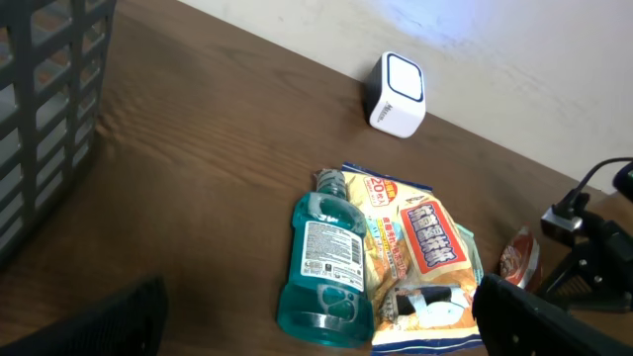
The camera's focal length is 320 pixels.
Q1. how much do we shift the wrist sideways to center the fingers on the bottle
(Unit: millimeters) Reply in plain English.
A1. That's 5mm to the right.

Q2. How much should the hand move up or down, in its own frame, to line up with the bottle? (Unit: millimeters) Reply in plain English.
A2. About 119mm down.

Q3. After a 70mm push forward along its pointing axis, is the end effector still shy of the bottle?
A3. yes

